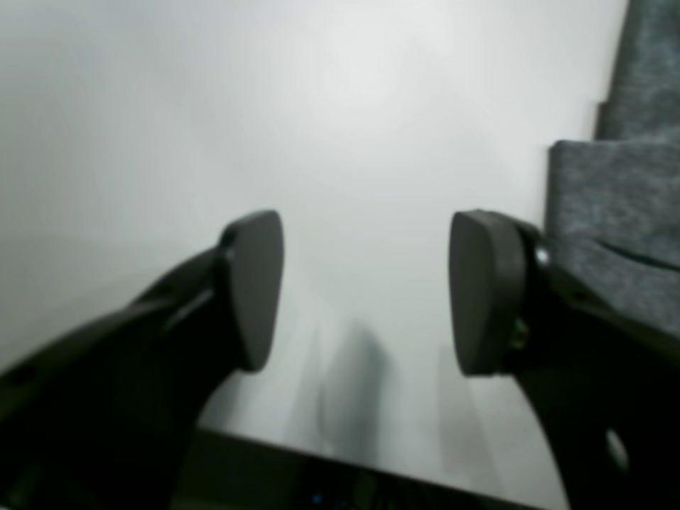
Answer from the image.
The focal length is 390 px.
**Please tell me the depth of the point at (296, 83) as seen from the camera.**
Looks like 15.6 cm.

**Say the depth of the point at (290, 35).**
The depth is 15.6 cm.

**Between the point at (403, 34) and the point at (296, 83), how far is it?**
5.1 cm or so.

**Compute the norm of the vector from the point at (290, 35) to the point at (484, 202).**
Around 10.5 cm.

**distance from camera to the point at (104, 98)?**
It's about 14.9 cm away.

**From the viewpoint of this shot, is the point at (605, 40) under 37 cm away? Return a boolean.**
True

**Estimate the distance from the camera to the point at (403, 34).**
Roughly 16.1 cm.

